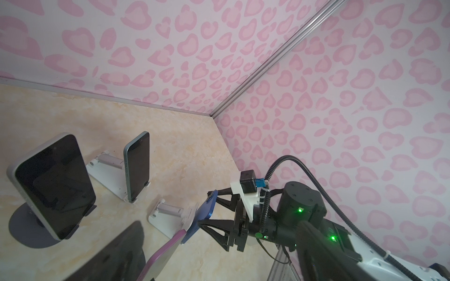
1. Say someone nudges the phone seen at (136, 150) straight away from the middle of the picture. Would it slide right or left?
Left.
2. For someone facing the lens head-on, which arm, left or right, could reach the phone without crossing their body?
Right.
